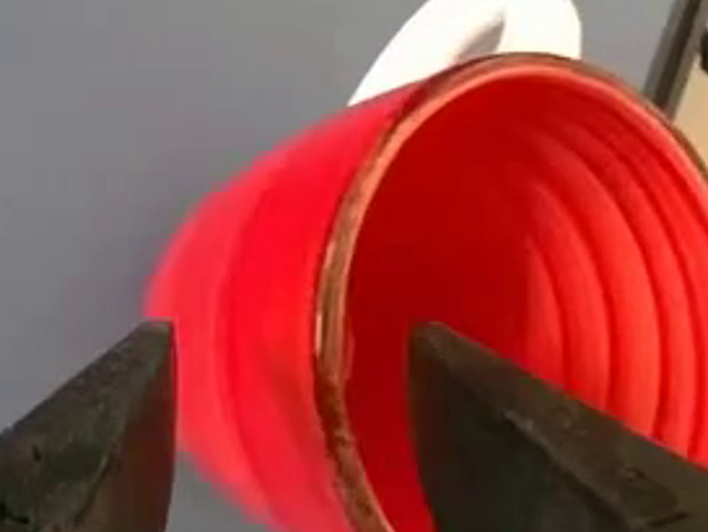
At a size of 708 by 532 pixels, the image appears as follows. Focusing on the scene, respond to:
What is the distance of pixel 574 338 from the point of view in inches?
6.86

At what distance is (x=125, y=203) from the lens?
19.5 centimetres

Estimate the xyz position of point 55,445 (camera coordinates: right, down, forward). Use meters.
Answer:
(-0.025, 0.015, 0.069)

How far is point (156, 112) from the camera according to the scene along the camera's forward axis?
20.0 centimetres

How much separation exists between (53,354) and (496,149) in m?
0.106

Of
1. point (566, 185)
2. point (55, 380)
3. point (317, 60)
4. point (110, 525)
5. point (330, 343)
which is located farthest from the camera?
point (317, 60)

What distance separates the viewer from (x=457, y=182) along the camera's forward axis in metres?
0.172

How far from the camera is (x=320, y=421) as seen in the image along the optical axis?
105 millimetres

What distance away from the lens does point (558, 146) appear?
154 millimetres

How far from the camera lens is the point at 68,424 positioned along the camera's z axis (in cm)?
7.3

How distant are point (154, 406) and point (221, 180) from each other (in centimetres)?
13.2

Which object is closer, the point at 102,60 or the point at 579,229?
the point at 579,229

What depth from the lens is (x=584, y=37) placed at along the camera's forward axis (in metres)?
0.287

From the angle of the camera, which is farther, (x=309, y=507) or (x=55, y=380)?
(x=55, y=380)

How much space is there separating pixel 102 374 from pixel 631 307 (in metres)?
0.109

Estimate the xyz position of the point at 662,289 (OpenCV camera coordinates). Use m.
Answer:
(0.053, 0.004, 0.159)

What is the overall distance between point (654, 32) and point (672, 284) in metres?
0.181

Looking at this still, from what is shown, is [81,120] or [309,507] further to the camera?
[81,120]

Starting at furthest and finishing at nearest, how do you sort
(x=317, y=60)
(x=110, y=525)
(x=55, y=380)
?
(x=317, y=60)
(x=55, y=380)
(x=110, y=525)

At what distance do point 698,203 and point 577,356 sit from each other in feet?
0.130

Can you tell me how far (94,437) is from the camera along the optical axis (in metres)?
0.070

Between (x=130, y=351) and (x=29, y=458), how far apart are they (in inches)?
1.07

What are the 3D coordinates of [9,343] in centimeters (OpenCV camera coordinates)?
(-7.7, 1.8, 17.9)
